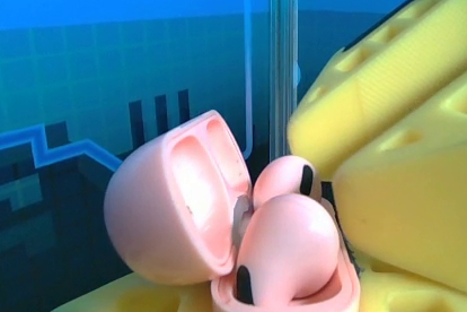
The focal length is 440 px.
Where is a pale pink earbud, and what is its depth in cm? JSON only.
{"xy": [288, 253], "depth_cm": 6.1}
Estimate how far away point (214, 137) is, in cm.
9.4
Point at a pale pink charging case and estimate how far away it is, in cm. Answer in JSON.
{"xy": [170, 199], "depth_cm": 5.9}
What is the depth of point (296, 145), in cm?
10.3
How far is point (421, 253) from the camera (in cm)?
6.9
